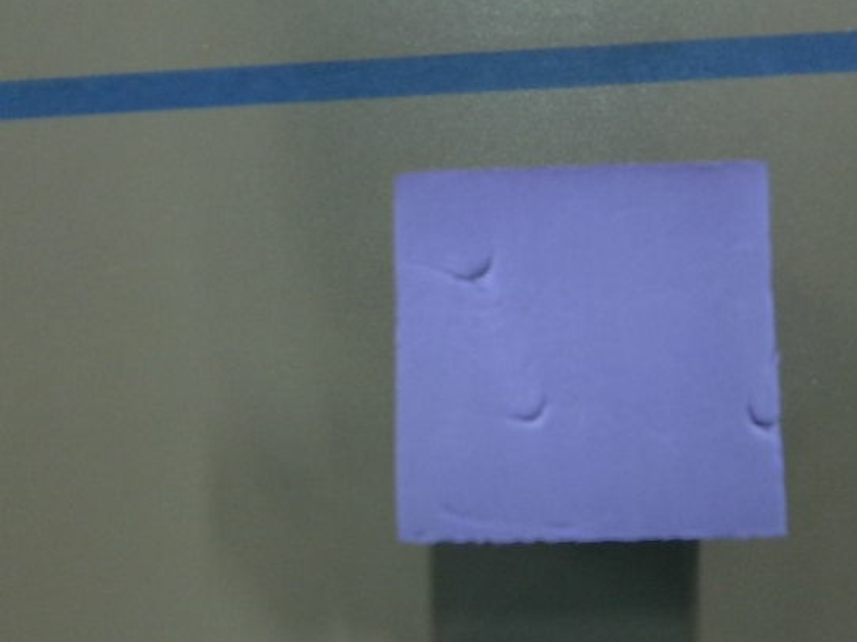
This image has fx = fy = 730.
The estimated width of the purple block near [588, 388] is 6.1 cm.
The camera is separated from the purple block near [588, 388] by 11.7 cm.
